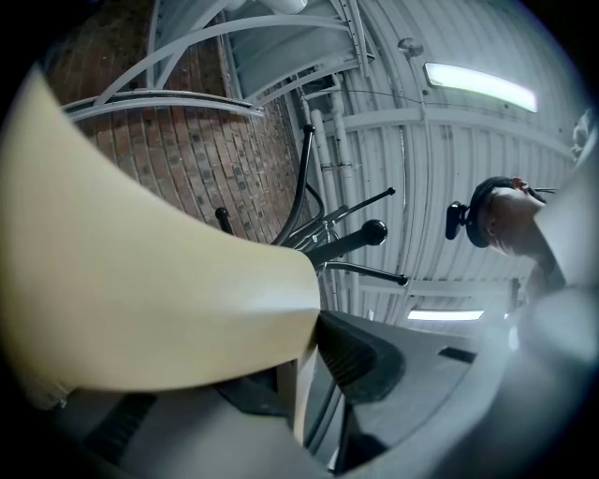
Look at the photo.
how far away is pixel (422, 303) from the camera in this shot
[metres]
1.77 metres

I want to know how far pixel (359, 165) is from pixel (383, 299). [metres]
2.13 metres

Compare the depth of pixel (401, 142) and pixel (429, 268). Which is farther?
pixel (429, 268)

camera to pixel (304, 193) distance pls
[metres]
0.22 metres

